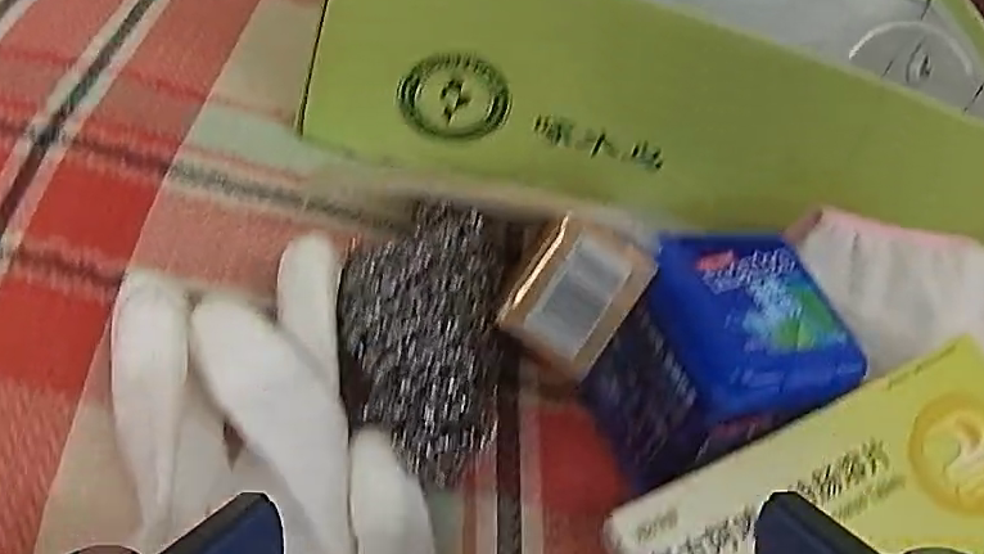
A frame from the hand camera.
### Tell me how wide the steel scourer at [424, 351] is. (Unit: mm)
39 mm

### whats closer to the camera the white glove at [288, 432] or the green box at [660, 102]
the white glove

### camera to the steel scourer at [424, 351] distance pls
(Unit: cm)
22.7 cm

